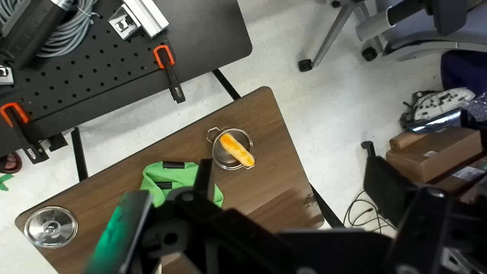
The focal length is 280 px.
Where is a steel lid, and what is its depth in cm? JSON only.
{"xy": [50, 227], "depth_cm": 59.9}
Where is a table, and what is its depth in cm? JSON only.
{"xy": [266, 186], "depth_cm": 72.6}
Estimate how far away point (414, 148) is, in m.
1.563
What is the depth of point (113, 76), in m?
0.507
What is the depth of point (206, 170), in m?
0.138
